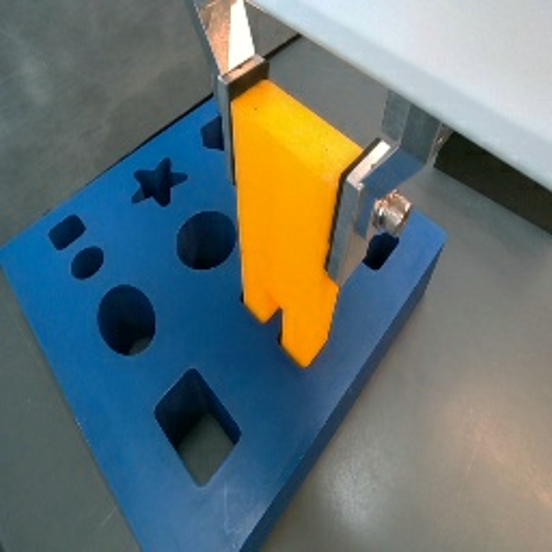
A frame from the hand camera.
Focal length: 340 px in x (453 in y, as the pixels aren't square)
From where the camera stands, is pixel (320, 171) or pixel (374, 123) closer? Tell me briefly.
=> Pixel (320, 171), by the look of it.
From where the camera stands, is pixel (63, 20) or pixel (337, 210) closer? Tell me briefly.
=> Pixel (337, 210), by the look of it.
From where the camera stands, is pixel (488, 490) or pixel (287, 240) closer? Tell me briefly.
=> Pixel (287, 240), by the look of it.
